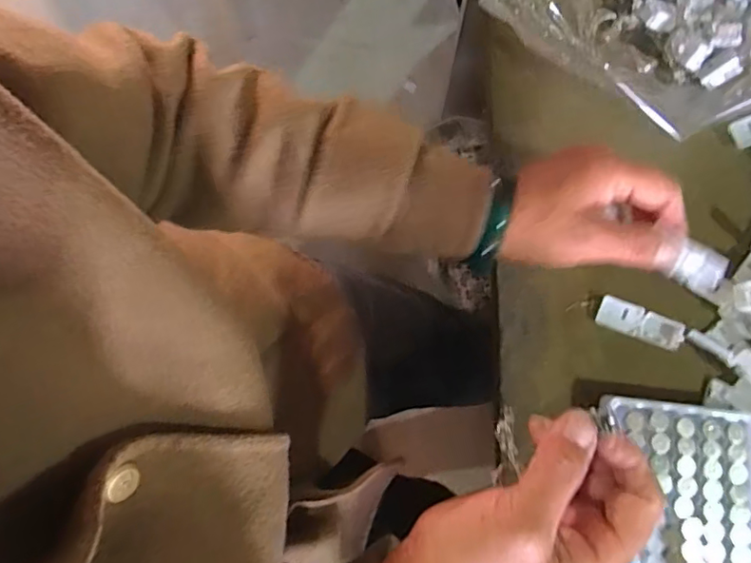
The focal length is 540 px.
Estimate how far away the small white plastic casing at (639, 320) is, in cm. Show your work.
Opposite edges: (592, 307), (685, 340)
True span ≈ 6.8 cm
Apparent span = sqrt((685 - 592)^2 + (340 - 307)^2) = 99 px
Distance = focal length * true span / apparent span = 540 * 6.8 / 99 = 37.1 cm
